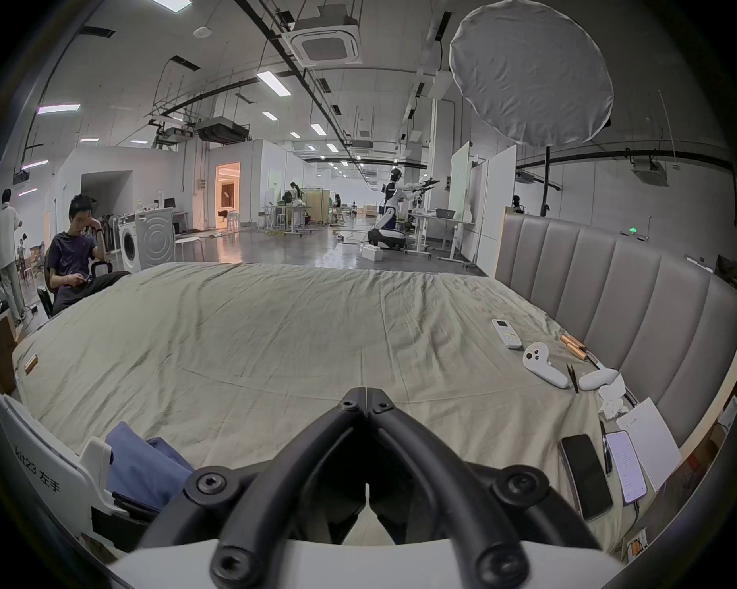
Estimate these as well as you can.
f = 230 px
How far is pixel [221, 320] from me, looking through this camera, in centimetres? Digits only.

50.5

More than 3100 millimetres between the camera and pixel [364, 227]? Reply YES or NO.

YES.

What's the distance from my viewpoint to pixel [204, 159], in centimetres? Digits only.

523.6

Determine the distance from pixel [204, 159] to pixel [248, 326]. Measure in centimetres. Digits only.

829.9

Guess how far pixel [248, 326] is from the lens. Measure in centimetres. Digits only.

50.4

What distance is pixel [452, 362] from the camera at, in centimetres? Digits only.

43.9

